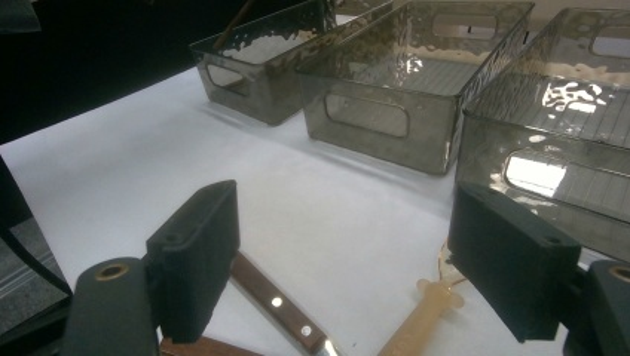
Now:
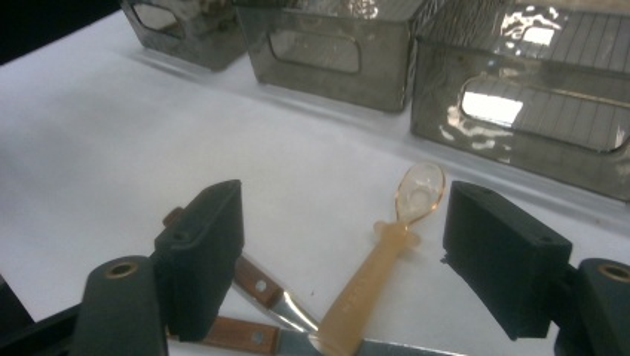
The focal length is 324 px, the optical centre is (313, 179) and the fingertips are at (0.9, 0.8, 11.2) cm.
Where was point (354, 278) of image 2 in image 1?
[398, 333]
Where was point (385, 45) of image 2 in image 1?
[432, 115]
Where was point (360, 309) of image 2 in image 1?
out of view
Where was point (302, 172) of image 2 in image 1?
[347, 225]
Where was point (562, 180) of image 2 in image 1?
[613, 256]
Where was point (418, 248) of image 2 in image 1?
[461, 310]
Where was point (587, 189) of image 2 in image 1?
out of view
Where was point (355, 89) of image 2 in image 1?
[401, 151]
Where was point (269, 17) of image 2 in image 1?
[327, 83]
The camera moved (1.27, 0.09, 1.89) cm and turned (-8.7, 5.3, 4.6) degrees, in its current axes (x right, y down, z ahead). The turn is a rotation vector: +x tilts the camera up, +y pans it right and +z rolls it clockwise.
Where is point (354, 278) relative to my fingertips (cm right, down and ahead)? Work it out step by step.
Match in image 1: (398, 333)
Lens distortion: small
Without the rotation = (398, 333) rotated by (8.7, -5.3, -4.6) degrees = (372, 268)
Disparity in x = 372 - 354 = 18 px
Pixels from centre = 372 - 313 = 59 px
Depth = (focal length × move right - pixels from centre × move ahead) / disparity = (324 × 1.27 - 59 × 1.89) / 18 = (411.48 - 111.51) / 18 = 299.97 / 18 = 16.7 cm
Right of the camera = (x - centre x) × depth / focal length = (354 - 313) × 16.7 / 324 = 2.1 cm
Down from the camera = (y - centre y) × depth / focal length = (278 - 179) × 16.7 / 324 = 5.1 cm
Offset = (right, down, depth) - fingertips = (2.1, 5.1, 16.7) - (0.9, 0.8, 11.2) = (1.2, 4.3, 5.5) cm
Between the fingers? no
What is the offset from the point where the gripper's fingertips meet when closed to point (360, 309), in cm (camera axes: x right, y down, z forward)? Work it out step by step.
Match in image 1: out of view, so can't triangulate
Estimated depth ≈ 15.1 cm
Right of the camera = (x - centre x) × depth / focal length = (360 - 313) × 15.1 / 324 = 2.2 cm
Down from the camera = (y - centre y) × depth / focal length = (309 - 179) × 15.1 / 324 = 6.1 cm
Offset = (right, down, depth) - fingertips = (2.2, 6.1, 15.1) - (0.9, 0.8, 11.2) = (1.3, 5.3, 3.9) cm
Between the fingers? no
